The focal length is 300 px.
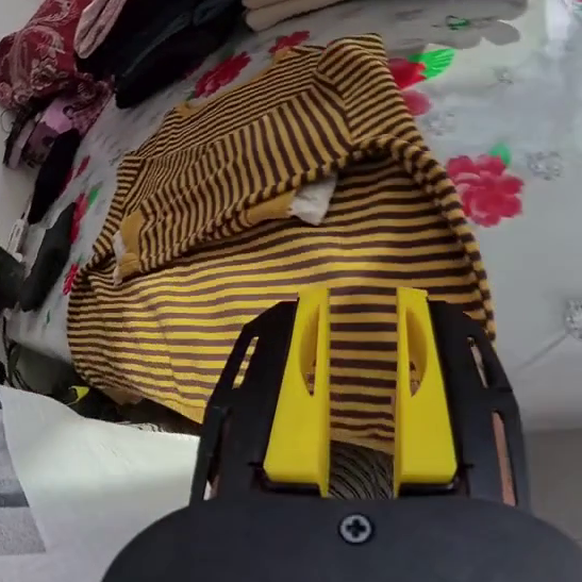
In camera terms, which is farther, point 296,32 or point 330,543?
point 296,32

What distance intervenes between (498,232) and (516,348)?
96 millimetres

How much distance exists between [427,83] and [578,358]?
32.9 centimetres

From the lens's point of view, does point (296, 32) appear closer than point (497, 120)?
No

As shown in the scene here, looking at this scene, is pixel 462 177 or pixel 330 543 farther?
pixel 462 177

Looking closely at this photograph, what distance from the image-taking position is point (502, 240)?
0.197 meters

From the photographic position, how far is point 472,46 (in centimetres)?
26.1

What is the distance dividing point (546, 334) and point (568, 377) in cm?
3.8

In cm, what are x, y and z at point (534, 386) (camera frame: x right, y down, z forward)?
(17.4, 7.1, 16.1)

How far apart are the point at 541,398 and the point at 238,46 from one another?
0.803 metres

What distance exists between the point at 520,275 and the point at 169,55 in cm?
86.1

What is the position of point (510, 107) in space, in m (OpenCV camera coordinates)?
(0.217, -0.195, 0.218)

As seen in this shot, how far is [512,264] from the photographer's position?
0.189 meters

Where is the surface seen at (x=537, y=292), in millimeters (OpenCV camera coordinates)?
(184, 0, 174)

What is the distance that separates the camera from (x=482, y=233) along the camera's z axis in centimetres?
20.7

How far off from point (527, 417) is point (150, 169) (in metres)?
0.630

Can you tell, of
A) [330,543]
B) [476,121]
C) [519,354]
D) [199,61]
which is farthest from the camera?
[199,61]

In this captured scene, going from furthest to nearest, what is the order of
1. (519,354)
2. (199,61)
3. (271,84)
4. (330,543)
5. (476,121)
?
1. (199,61)
2. (271,84)
3. (476,121)
4. (519,354)
5. (330,543)

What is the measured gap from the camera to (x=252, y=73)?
18.28 inches

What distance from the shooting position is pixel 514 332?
176mm

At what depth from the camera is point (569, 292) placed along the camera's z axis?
0.524ft

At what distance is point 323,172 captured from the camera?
274 millimetres

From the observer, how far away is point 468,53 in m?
0.261
